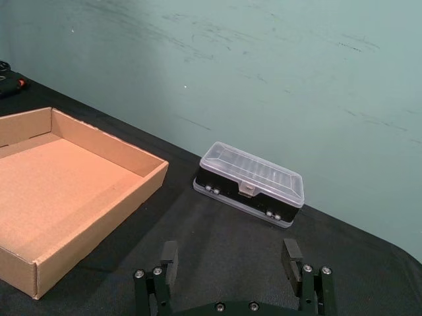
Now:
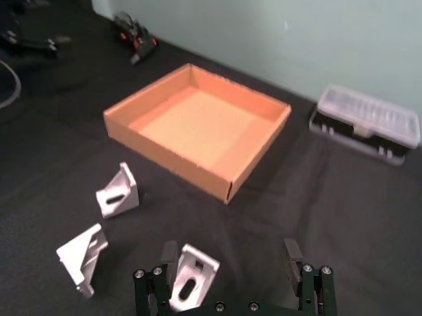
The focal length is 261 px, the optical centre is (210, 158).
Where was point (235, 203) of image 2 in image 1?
[51, 297]
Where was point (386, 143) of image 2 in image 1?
[273, 203]
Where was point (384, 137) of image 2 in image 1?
[269, 195]
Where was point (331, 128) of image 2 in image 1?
[216, 187]
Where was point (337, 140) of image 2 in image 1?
[224, 201]
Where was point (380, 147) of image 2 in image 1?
[268, 209]
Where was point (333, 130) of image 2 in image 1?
[219, 190]
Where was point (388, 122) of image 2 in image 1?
[274, 181]
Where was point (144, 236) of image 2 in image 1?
out of view
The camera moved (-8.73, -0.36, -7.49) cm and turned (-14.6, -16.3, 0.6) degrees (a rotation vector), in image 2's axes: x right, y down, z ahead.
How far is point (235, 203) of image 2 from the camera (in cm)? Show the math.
In image 1: (51, 297)
Lens distortion: small
Corrected for the turn = (51, 297) rotated by (14.6, 16.3, -0.6) degrees = (150, 211)
Disparity in x = 150 - 235 = -85 px
Pixels from centre = 150 - 210 = -60 px
Depth = (focal length * move right - pixels from centre * move ahead) / disparity = (261 * (-8.73) - (-60) * (-7.49)) / (-85) = (-2278.53 - 449.4) / (-85) = -2727.93 / (-85) = 32.1 cm
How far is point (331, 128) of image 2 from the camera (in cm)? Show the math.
In image 1: (216, 187)
Lens distortion: small
Corrected for the turn = (216, 187) rotated by (14.6, 16.3, -0.6) degrees = (293, 119)
Disparity in x = 293 - 331 = -38 px
Pixels from centre = 293 - 210 = 83 px
Depth = (focal length * move right - pixels from centre * move ahead) / disparity = (261 * (-8.73) - 83 * (-7.49)) / (-38) = (-2278.53 - (-621.67)) / (-38) = -1656.86 / (-38) = 43.6 cm
